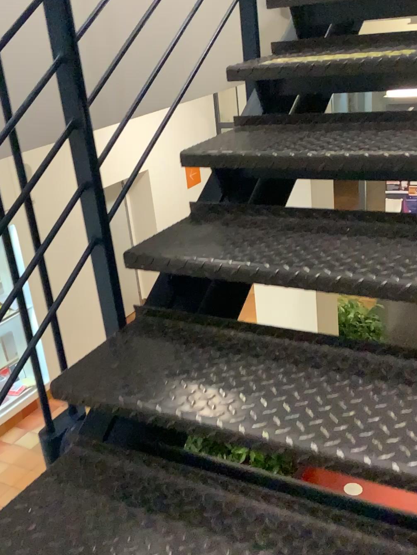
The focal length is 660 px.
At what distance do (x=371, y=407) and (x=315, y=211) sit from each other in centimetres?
62

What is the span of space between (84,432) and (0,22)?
5.27 feet

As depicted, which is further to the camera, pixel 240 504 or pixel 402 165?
pixel 402 165

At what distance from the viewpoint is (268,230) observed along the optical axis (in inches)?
60.8

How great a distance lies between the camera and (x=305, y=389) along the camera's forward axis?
48.2 inches

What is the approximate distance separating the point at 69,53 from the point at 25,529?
0.95m

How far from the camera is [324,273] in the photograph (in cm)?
130

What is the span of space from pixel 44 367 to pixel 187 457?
392 millimetres

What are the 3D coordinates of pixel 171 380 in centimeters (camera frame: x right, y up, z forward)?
(-7, -20, 131)

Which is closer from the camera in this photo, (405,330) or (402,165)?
(405,330)

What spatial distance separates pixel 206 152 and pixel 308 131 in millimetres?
271

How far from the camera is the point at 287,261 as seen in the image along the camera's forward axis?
1.36m

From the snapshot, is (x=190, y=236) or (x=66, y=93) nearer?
(x=66, y=93)

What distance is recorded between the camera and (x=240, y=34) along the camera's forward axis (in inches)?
83.3

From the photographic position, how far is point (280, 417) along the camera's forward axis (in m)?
1.15

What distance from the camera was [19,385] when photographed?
1699 mm

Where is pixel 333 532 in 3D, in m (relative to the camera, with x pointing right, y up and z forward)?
(0.21, -0.43, 1.12)

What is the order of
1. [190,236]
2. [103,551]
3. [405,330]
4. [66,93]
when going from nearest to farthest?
[103,551], [405,330], [66,93], [190,236]

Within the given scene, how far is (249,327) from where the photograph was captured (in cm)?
148

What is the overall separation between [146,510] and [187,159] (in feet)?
2.78

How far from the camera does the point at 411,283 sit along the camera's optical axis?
1222 millimetres

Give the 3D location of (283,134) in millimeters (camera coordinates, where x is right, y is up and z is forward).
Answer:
(193, 365, 1678)

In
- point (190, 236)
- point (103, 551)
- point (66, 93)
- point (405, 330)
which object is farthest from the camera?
point (190, 236)
